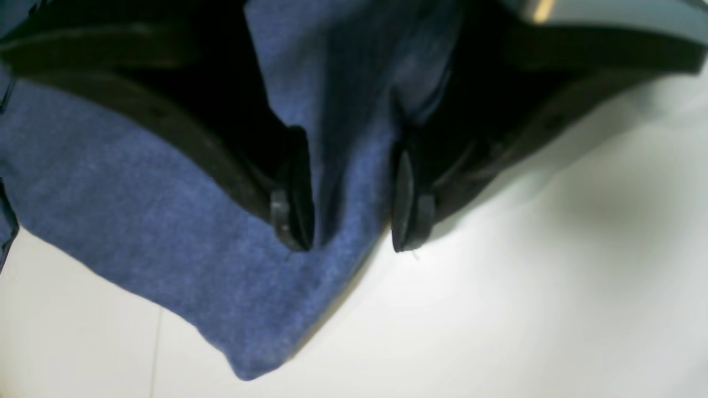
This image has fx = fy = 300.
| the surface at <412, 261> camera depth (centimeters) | 13 |
